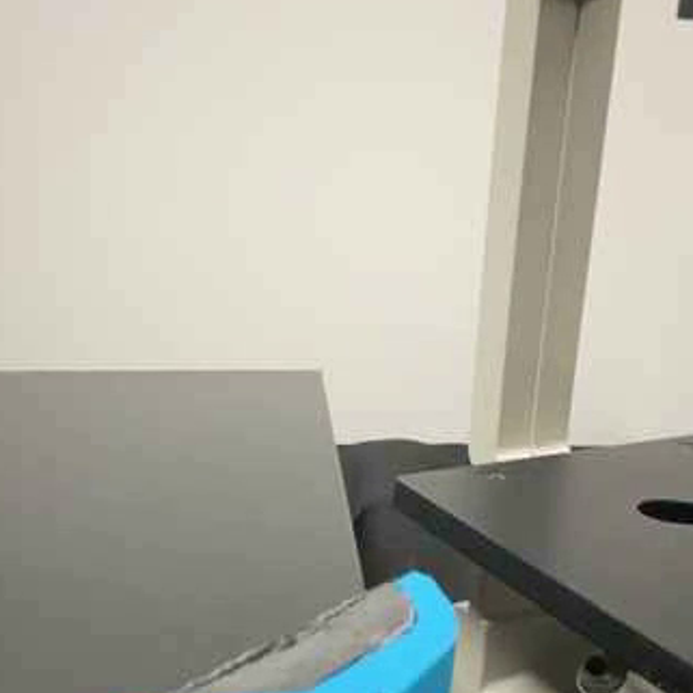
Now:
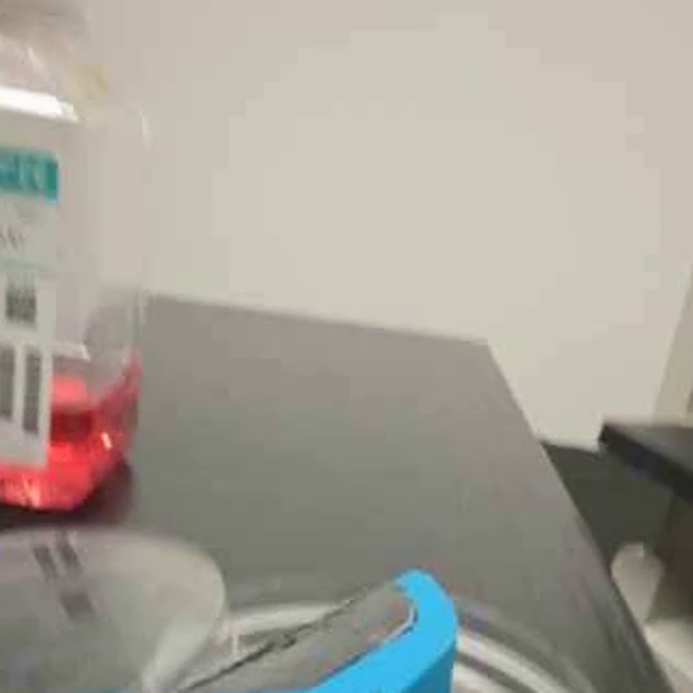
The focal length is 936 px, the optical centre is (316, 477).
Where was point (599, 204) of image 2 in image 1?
[435, 197]
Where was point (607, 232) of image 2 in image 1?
[448, 224]
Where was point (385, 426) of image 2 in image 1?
[170, 509]
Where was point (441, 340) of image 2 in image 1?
[267, 375]
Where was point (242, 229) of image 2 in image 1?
[72, 269]
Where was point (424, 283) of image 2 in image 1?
[272, 300]
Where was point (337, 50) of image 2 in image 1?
[140, 70]
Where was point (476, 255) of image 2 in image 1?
[320, 265]
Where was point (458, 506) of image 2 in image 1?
[229, 612]
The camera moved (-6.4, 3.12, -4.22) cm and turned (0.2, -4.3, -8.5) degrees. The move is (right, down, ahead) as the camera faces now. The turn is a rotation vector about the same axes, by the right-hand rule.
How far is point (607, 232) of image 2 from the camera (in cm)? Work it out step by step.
Match in image 1: (448, 224)
Lens distortion: small
Corrected for the turn = (448, 224) rotated by (-0.2, 4.3, 8.5) degrees = (557, 252)
Parallax in x = 557 - 607 = -50 px
Pixels from centre = 557 - 316 = 241 px
Depth = (focal length * move right - pixels from centre * move ahead) / parallax = (936 * (-6.4) - 241 * (-4.22)) / (-50) = (-5990.4 - (-1017.02)) / (-50) = -4973.38 / (-50) = 99.5 cm
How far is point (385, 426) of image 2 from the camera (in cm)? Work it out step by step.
Match in image 1: (170, 509)
Lens distortion: small
Corrected for the turn = (170, 509) rotated by (-0.2, 4.3, 8.5) degrees = (238, 495)
Parallax in x = 238 - 385 = -147 px
Pixels from centre = 238 - 316 = -78 px
Depth = (focal length * move right - pixels from centre * move ahead) / parallax = (936 * (-6.4) - (-78) * (-4.22)) / (-147) = (-5990.4 - 329.16) / (-147) = -6319.56 / (-147) = 43.0 cm
